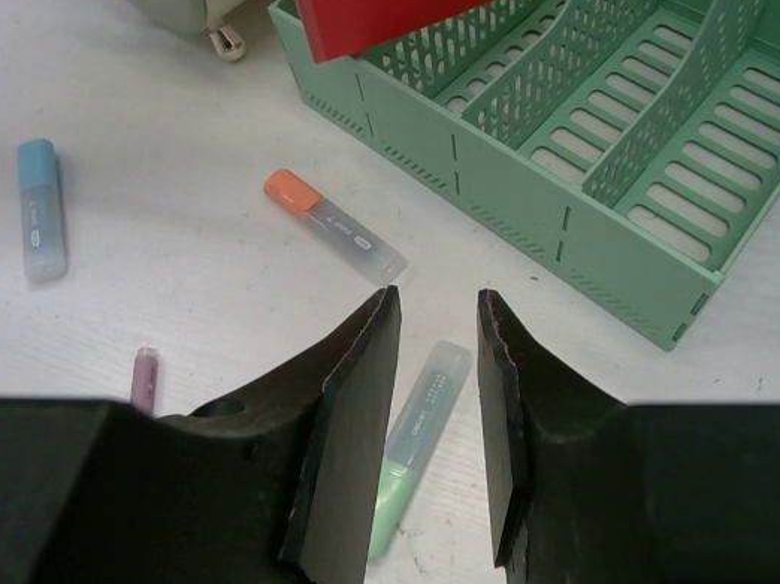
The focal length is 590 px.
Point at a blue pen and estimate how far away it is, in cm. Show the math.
Position in the image: (38, 176)
Edge pixels: (21, 212), (59, 209)
Apparent size = √((59 - 21)² + (212 - 209)²) = 38 px
Real size ≈ 2.5 cm
Depth = focal length · real size / apparent size = 590 · 2.5 / 38 = 38.8 cm
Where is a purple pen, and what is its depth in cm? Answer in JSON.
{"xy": [144, 365], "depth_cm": 34.5}
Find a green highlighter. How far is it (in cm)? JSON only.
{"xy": [413, 438], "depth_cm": 31.2}
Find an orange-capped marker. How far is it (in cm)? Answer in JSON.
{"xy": [336, 229], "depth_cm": 38.2}
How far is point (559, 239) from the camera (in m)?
0.336
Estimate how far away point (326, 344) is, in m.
0.106
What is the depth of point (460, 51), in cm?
44.8
